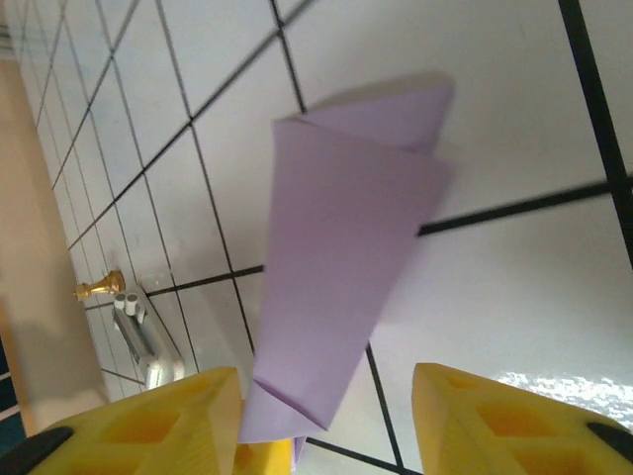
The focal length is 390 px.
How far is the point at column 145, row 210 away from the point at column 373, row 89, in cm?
25.7 centimetres.
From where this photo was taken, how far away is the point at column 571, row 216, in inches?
4.1 inches.
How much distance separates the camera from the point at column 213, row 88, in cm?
21.8 centimetres.
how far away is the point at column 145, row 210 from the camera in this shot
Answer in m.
0.334 metres.
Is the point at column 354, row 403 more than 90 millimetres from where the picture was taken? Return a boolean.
True
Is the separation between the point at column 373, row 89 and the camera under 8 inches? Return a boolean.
True
